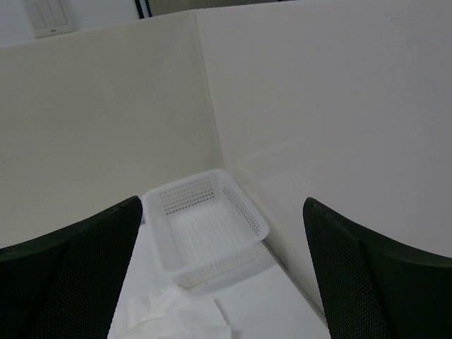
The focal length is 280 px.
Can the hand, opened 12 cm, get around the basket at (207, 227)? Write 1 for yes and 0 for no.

0

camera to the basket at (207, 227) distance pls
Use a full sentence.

Seen from the camera, the basket at (207, 227) lies at a depth of 79.8 cm.

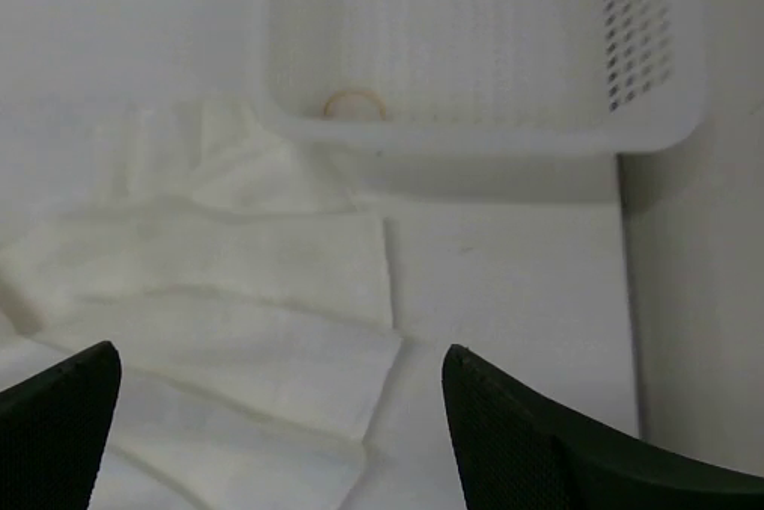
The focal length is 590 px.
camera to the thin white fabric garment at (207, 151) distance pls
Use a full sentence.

Seen from the camera, the thin white fabric garment at (207, 151) lies at a depth of 44.0 cm.

